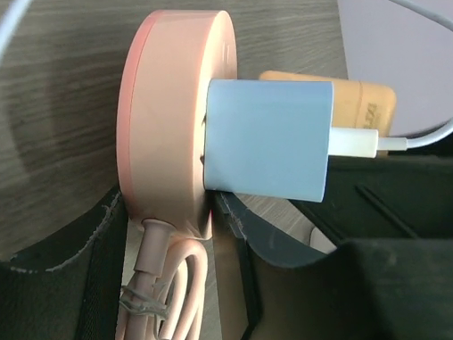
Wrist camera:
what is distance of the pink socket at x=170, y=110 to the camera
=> Roughly 11.3 cm.
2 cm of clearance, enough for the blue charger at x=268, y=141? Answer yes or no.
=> No
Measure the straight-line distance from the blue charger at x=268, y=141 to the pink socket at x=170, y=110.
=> Roughly 3.4 cm in a straight line.
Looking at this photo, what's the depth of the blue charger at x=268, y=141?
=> 11.7 cm, roughly.
